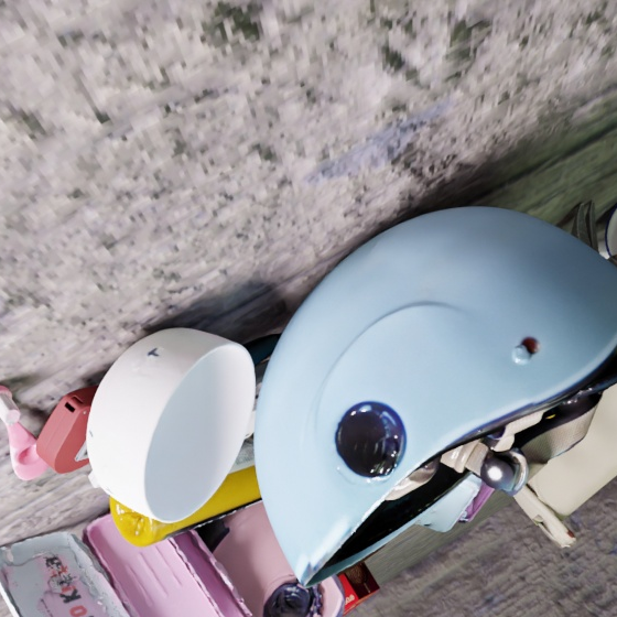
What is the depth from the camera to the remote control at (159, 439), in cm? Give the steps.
Opposite edges: (86, 435), (249, 435)
True size parallel to the image plane ~ 11.4 cm
Apparent size = 249 - 86 = 163 px
Focal length ~ 1010 px
Depth = focal length * true size / apparent size = 1010 * 11.4 / 163 = 70.6 cm
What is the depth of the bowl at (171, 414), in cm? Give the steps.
Opposite edges: (170, 328), (170, 523)
True size parallel to the image plane ~ 10.6 cm
Apparent size = 523 - 328 = 195 px
Depth = focal length * true size / apparent size = 1010 * 10.6 / 195 = 54.9 cm
